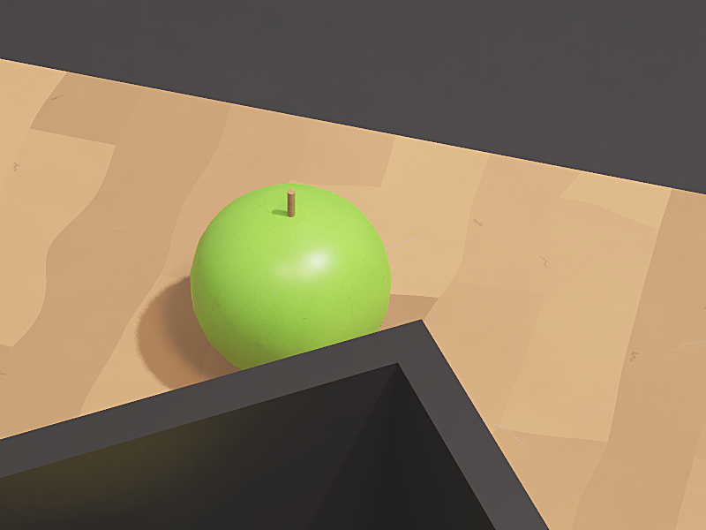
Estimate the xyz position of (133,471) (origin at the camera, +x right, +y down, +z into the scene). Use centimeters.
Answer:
(-5.7, 5.4, 58.5)

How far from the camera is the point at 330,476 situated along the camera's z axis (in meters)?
0.619

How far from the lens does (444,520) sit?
0.595 meters

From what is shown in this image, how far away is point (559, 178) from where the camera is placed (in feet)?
2.729

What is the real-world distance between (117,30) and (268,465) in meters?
1.310

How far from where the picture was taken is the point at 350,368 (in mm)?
596

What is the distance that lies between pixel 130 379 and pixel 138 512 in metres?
0.161

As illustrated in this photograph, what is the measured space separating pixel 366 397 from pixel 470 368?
16.4cm

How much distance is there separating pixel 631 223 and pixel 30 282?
0.217 meters

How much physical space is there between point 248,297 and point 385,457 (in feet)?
0.362

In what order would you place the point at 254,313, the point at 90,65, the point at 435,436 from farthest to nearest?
the point at 90,65
the point at 254,313
the point at 435,436

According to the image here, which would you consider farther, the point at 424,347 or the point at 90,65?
the point at 90,65

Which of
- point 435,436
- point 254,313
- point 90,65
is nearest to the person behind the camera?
point 435,436

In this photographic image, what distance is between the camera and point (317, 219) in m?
0.724

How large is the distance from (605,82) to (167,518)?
4.222ft

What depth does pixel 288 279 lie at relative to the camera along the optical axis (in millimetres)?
713

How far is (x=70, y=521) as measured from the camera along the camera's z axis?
23.16 inches

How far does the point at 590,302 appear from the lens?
786 mm

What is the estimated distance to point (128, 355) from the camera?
0.763 metres

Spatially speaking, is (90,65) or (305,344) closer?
(305,344)

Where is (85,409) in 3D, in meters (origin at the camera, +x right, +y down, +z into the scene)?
(-0.089, 0.048, 0.745)

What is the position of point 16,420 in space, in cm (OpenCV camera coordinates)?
(-11.1, 5.1, 74.1)
